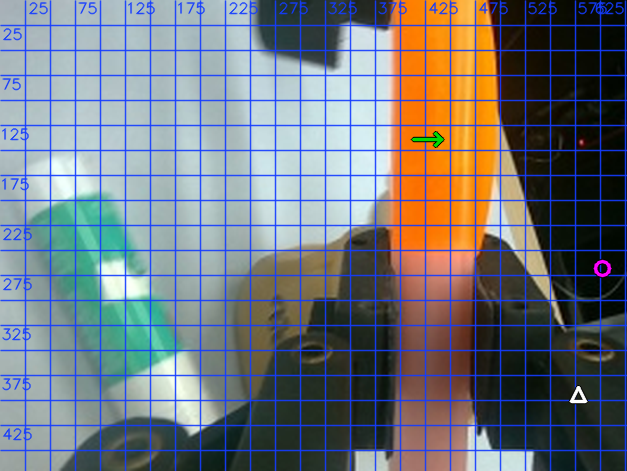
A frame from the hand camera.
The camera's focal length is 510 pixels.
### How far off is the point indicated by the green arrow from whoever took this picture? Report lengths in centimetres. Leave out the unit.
7.8

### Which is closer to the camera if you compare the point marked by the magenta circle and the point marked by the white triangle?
point marked by the white triangle

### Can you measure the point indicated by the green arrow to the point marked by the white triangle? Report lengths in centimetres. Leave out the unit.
4.2

